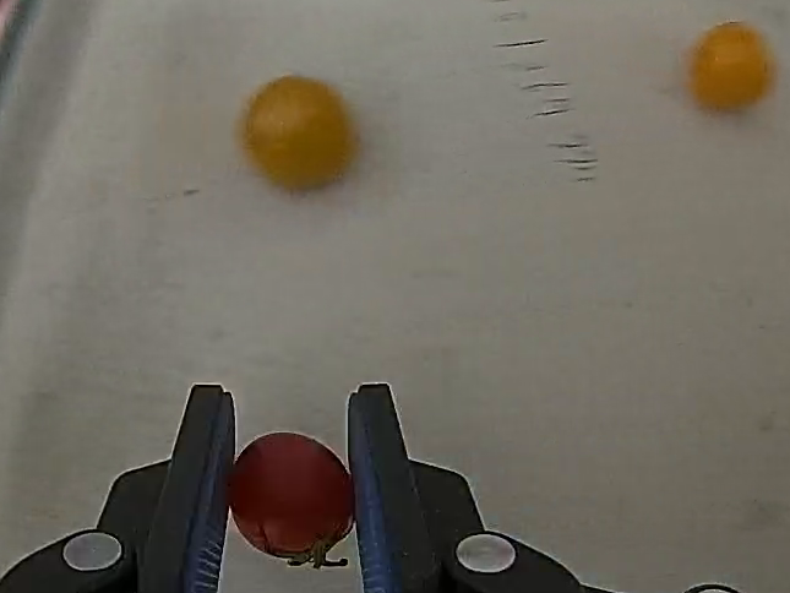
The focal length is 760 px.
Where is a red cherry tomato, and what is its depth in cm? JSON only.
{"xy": [287, 485], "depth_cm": 11.2}
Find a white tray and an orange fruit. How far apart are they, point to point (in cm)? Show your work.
White tray: pixel (635, 308), depth ≈ 15.5 cm
Orange fruit: pixel (300, 142), depth ≈ 15.0 cm
Difference in the image plane ≈ 8.2 cm
Depth difference = 15.5 − 15.0 = 0.5 cm
Distance = √(difference in the image plane² + depth difference²) = √(8.2² + 0.5²) = 8.2 cm
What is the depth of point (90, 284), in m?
0.155
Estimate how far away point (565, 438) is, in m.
0.144
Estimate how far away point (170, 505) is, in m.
0.090
